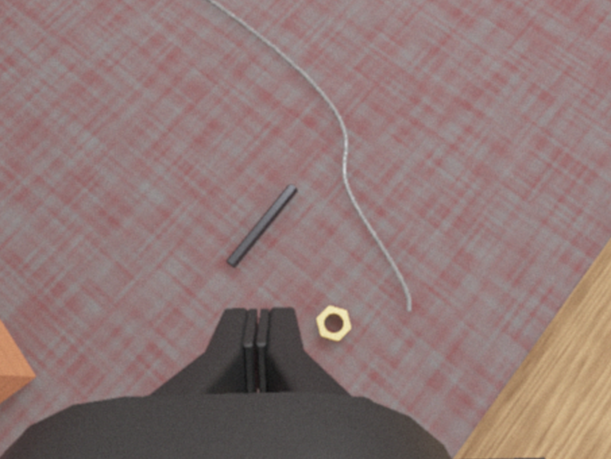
What's the range from the camera to the nut at [341, 316]? [centimetres] A rough figure will do. Don't use digits.
=> thirty-five centimetres
Camera-to-surface at [514, 80] range? [centimetres] A rough figure will do. Don't use digits.
=> forty-one centimetres
how far away is the surface at [536, 353] from the camera in this shot
[centimetres] A rough figure will do. Don't use digits.
=> one hundred three centimetres
Camera distance of the surface at [550, 96]? [centimetres] A rough figure will do. Don't use digits.
=> forty centimetres
How far does the surface at [155, 159] lie from the point of view of this shot? [centimetres] A rough figure will do. Don't use digits.
=> thirty-nine centimetres
Looking at this photo, what's the depth of the surface at [441, 412]? [centimetres] A rough figure will do. Don't use digits.
=> thirty-four centimetres
